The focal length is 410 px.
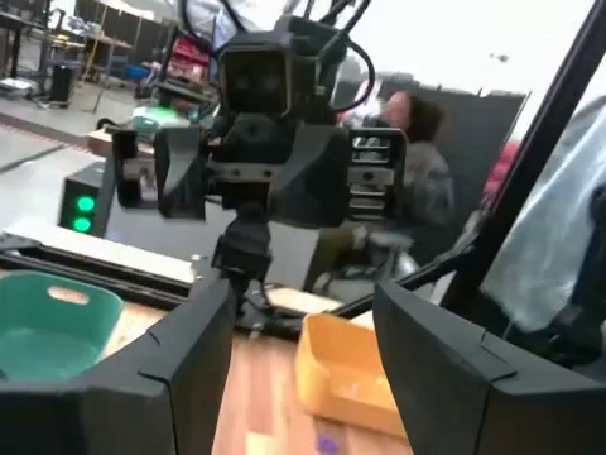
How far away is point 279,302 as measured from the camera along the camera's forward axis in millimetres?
773

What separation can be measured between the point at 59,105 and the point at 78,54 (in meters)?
0.692

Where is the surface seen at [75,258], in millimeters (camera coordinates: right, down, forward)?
(-383, 52, 657)

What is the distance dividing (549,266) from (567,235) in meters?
0.184

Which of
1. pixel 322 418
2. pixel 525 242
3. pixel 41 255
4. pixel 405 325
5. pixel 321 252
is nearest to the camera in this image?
pixel 405 325

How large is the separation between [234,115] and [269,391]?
410 mm

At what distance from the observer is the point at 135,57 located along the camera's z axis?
5.111 m

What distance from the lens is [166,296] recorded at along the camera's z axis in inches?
25.66

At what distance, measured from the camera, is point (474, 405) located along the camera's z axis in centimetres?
6.5

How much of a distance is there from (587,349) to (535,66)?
157.10 inches

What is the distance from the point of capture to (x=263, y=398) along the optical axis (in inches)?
21.08

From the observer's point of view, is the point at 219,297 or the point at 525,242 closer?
the point at 219,297

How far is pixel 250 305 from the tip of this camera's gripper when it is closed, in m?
0.580

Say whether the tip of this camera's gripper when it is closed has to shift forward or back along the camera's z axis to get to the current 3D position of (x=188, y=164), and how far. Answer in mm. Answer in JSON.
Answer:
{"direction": "forward", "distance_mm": 112}

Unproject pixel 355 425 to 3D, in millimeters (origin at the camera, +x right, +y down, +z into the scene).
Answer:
(69, 264, 548)

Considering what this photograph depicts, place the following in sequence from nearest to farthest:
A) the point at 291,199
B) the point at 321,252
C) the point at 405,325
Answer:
the point at 405,325 < the point at 291,199 < the point at 321,252

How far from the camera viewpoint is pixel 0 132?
373.7 centimetres

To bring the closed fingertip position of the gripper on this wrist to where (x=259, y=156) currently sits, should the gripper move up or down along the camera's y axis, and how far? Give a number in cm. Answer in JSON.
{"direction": "up", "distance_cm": 6.6}

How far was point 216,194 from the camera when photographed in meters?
0.270

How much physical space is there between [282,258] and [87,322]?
3.993 feet

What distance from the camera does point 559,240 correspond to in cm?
231.0

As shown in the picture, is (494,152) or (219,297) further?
(494,152)

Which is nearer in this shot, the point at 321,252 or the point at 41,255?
the point at 41,255

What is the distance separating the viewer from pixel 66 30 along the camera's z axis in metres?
4.819

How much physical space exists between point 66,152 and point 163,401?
454.5 cm

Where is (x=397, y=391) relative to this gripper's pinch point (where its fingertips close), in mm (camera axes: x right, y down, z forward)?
(19, 16, -18)

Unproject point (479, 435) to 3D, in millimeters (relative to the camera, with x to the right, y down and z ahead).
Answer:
(27, 32, 64)
